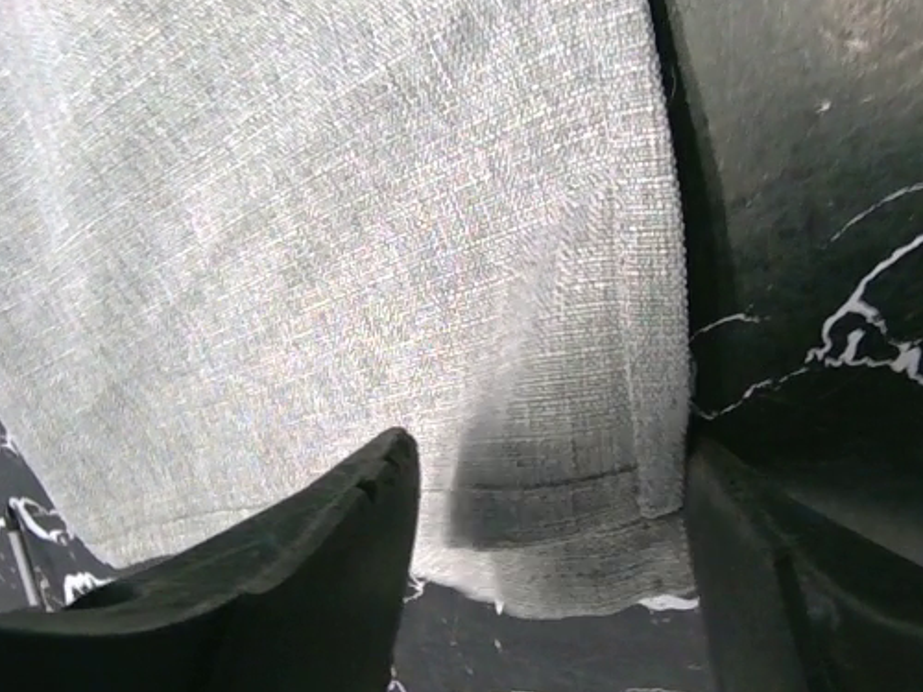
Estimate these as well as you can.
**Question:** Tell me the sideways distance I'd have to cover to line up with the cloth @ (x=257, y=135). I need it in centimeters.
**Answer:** left by 6.2cm

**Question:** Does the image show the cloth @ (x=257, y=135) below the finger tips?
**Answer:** no

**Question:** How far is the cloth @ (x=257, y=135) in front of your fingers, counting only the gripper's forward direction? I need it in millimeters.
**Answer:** 61mm

